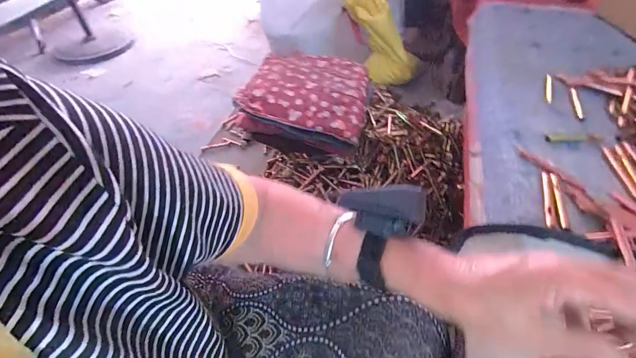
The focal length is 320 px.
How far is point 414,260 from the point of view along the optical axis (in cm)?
24.9

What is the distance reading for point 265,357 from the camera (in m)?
0.342

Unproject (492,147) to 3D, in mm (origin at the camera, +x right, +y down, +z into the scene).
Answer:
(256, -47, 472)

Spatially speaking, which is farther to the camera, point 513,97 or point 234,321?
point 513,97

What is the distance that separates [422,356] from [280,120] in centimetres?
59.2

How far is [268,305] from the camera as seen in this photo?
0.363m

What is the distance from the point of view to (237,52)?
1.637 metres

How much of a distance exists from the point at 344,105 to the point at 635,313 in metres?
0.687

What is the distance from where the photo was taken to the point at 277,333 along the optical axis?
34.3 centimetres

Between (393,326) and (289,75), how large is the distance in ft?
2.357

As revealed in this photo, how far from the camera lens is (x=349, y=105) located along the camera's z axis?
806 mm

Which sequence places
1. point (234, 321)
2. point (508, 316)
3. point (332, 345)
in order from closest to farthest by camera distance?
point (508, 316) → point (332, 345) → point (234, 321)

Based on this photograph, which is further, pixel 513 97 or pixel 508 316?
pixel 513 97

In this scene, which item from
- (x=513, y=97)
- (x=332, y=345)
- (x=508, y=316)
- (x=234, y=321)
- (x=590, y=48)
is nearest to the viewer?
(x=508, y=316)

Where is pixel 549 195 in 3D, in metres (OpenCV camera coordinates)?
(0.273, 0.020, 0.379)

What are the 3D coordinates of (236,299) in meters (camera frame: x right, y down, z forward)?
(-0.095, 0.140, 0.373)

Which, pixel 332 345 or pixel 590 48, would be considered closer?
pixel 332 345

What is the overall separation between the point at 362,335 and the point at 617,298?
0.201 meters

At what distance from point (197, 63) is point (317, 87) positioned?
117.4 centimetres

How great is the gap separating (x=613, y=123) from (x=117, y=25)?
7.678 ft

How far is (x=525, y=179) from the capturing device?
1.324 feet

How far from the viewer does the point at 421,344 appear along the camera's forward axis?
30.3cm

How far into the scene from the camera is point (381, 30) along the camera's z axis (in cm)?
138.6
